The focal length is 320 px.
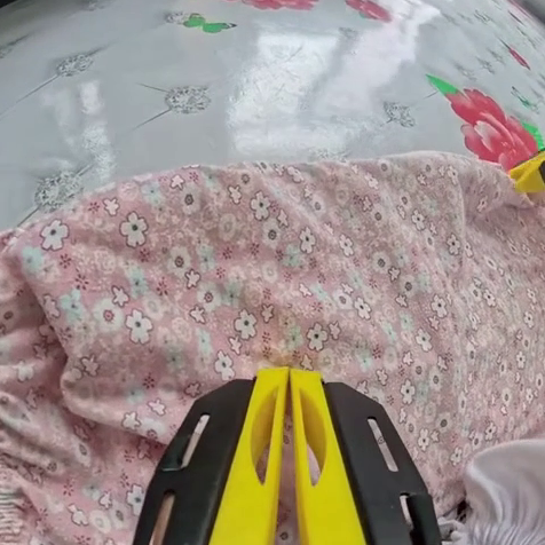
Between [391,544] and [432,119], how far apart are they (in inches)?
13.91

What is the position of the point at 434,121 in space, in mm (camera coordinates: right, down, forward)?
(155, -162, 293)

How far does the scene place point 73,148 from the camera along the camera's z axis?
187mm

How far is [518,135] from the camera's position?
0.343 metres

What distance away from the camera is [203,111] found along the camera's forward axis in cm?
21.9

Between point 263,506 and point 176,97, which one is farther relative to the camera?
point 176,97

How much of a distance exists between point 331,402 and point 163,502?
59 mm

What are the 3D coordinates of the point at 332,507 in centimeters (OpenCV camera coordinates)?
(1.4, 5.3, 5.9)

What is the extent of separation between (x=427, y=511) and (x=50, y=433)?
14.5 cm

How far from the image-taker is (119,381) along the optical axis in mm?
120

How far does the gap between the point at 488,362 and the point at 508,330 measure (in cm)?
3.9

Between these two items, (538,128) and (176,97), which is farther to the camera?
(538,128)

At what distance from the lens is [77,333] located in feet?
0.370

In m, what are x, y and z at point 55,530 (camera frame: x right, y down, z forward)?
(-0.101, 0.102, 0.091)

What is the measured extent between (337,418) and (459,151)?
0.307 metres

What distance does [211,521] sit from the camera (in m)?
0.056

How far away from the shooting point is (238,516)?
0.188 feet

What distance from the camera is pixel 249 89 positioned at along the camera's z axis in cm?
23.7

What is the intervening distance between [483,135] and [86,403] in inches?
16.75

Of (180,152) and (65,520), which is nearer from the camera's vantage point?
(65,520)

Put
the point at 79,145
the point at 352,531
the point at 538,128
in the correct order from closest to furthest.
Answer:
the point at 352,531 → the point at 79,145 → the point at 538,128

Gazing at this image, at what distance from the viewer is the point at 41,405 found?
0.112 metres

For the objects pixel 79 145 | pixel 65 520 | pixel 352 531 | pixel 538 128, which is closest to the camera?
pixel 352 531
